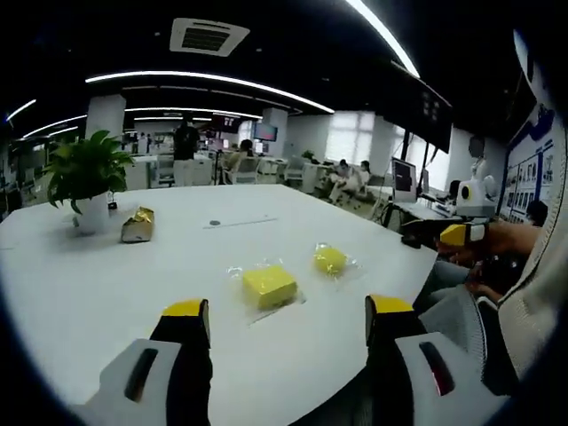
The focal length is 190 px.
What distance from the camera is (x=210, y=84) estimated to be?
395.7 cm

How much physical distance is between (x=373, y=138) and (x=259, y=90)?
3.664 meters

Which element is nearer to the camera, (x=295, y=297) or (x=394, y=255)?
(x=295, y=297)

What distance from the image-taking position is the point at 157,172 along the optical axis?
2.562 metres

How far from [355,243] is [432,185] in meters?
4.433

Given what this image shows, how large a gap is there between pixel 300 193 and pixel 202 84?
15.989 ft

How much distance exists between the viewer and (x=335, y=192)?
4.048 m

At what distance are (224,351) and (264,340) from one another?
0.067m

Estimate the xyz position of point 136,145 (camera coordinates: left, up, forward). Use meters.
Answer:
(4.173, 1.870, 3.675)

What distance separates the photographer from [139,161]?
7.455ft

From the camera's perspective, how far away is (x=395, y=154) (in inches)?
166.55

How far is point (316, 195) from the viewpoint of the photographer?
4.753 metres

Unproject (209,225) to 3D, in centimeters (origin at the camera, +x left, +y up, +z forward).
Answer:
(26.3, -4.4, 59.9)

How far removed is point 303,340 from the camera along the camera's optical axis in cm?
25.5

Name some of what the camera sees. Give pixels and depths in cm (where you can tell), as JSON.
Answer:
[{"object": "gold foil packet", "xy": [137, 224], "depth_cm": 40.0}, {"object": "yellow square silicone block", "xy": [269, 286], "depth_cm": 32.0}, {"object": "white table", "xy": [115, 284]}, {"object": "potted plant", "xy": [86, 178]}, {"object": "rounder yellow block", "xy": [329, 258], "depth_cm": 44.4}]

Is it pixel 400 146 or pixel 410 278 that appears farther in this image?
pixel 400 146

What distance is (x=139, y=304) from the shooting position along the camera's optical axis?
235 mm
